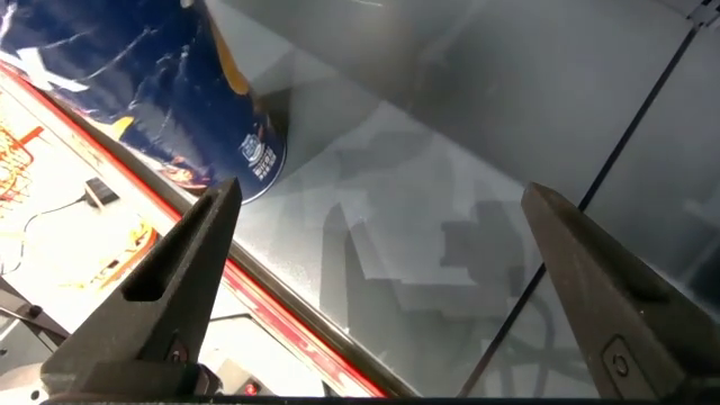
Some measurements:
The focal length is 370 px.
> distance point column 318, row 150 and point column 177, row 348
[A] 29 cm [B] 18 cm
B
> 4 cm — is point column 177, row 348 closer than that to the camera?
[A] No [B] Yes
A
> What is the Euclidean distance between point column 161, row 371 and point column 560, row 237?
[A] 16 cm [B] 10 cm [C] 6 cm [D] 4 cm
B
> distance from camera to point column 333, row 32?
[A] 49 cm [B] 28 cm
B
